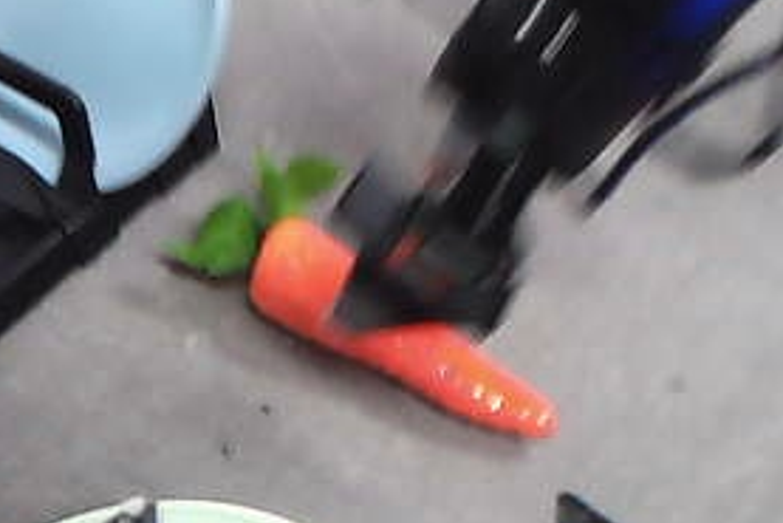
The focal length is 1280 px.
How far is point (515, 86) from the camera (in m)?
0.37
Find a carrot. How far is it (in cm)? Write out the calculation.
Location: (306, 264)
Edge pixels: (261, 250), (541, 437)
Apparent span = √((541 - 261)² + (437 - 250)²) = 337 px
Real span ≈ 13.6 cm
Distance from the camera = focal length × real span / apparent span = 1280 × 13.6 / 337 = 51.7 cm
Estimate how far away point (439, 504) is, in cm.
49.2
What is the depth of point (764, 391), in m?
0.52
